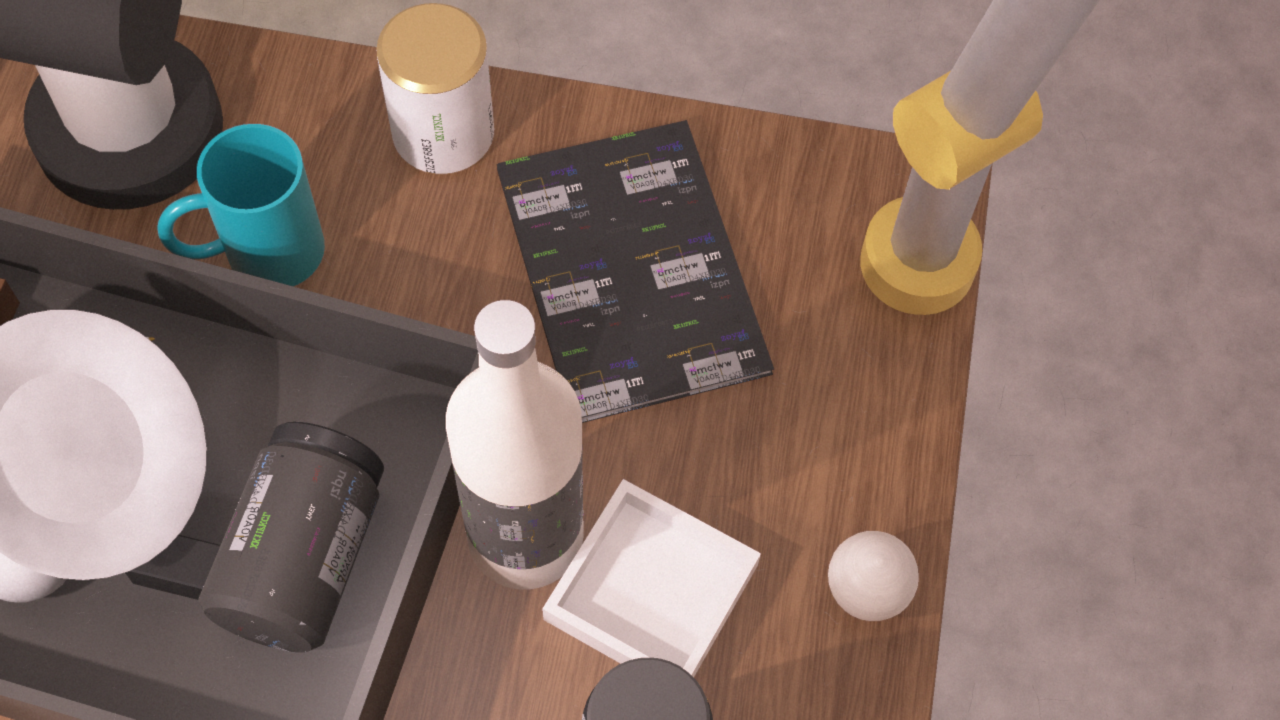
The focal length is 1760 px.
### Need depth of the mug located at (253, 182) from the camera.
1214 millimetres

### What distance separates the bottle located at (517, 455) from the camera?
953 millimetres

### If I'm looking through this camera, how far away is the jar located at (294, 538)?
1059 millimetres

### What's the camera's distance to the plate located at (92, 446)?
1083 millimetres

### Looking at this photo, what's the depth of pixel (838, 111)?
2133 millimetres

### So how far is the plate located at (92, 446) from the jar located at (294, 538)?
142 millimetres

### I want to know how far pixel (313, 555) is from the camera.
1062 millimetres

